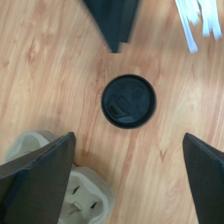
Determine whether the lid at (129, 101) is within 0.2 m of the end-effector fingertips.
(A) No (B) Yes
(B)
